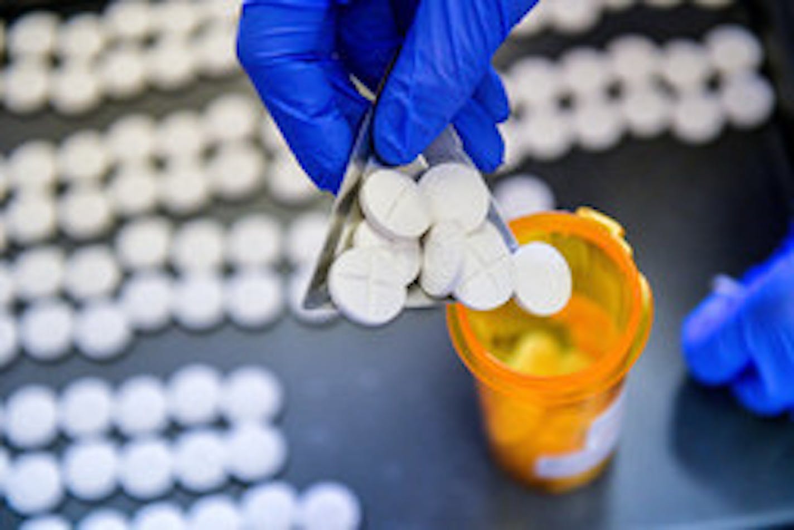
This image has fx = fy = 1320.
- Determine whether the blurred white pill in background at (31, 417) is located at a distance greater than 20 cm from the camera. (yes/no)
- Yes
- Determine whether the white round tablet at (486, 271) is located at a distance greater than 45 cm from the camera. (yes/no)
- No
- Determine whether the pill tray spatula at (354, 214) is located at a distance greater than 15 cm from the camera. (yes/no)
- Yes
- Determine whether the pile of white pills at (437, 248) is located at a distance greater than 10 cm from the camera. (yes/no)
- Yes
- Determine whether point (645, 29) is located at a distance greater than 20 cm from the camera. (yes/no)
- Yes
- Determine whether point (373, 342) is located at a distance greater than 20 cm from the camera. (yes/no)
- Yes
